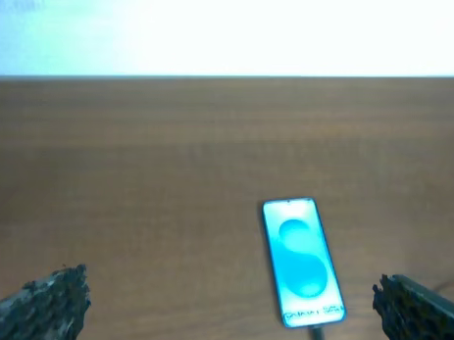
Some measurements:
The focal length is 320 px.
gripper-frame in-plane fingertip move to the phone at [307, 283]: Right 83 mm; down 214 mm.
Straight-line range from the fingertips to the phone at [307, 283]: 318 mm.
